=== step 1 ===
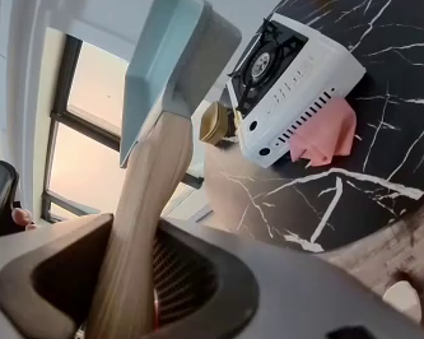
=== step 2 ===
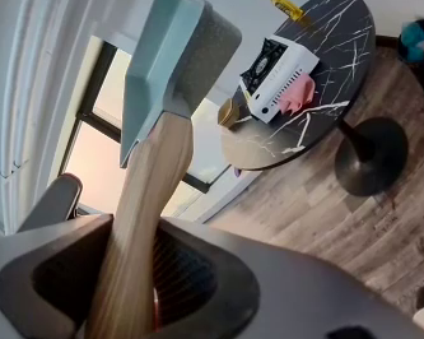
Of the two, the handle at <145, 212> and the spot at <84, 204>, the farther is the spot at <84, 204>.
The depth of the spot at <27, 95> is 94.0 cm.
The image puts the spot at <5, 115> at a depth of 83.1 cm.
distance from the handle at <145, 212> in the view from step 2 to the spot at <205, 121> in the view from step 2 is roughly 186.6 cm
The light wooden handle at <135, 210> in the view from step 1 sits 9.1 cm from the camera.
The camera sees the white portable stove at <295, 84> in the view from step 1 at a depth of 32.7 cm.
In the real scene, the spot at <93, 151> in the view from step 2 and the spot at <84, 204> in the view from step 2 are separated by 118.7 cm, point to point.
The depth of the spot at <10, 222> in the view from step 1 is 10.0 cm.
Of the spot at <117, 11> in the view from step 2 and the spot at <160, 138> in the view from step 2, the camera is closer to the spot at <160, 138> in the view from step 2.
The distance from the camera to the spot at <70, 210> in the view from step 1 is 257.2 cm.
